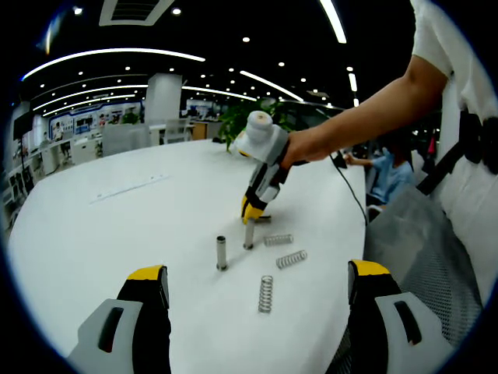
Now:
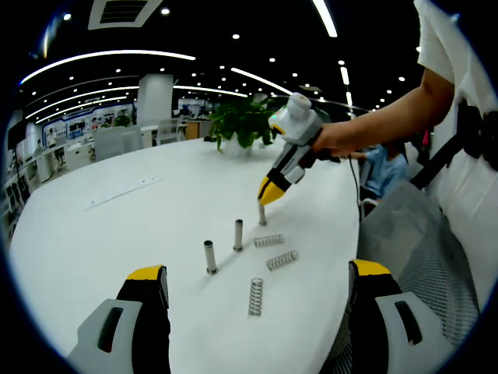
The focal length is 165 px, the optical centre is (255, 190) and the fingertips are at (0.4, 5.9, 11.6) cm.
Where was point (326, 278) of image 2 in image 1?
[334, 279]
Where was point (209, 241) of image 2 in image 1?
[222, 237]
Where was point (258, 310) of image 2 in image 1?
[268, 307]
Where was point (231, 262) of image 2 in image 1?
[241, 259]
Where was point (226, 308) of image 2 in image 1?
[235, 305]
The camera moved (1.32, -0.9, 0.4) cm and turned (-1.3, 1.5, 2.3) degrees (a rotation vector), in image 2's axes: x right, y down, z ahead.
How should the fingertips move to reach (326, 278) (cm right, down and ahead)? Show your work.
In image 1: (334, 279)
Lens distortion: too large to triangulate
Depth by eye ≈ 21.7 cm
Right of the camera ≈ 11.3 cm
Down from the camera ≈ 13.9 cm
From the fingertips = (right, down, depth) − fingertips = (11.3, 13.9, 21.7) − (0.4, 5.9, 11.6) = (10.9, 8.0, 10.1) cm
Between the fingers? no
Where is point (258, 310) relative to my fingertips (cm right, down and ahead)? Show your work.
In image 1: (268, 307)
Lens distortion: too large to triangulate
Depth by eye ≈ 16.8 cm
Right of the camera ≈ 0.5 cm
Down from the camera ≈ 15.1 cm
From the fingertips = (right, down, depth) − fingertips = (0.5, 15.1, 16.8) − (0.4, 5.9, 11.6) = (0.1, 9.2, 5.2) cm
Between the fingers? no
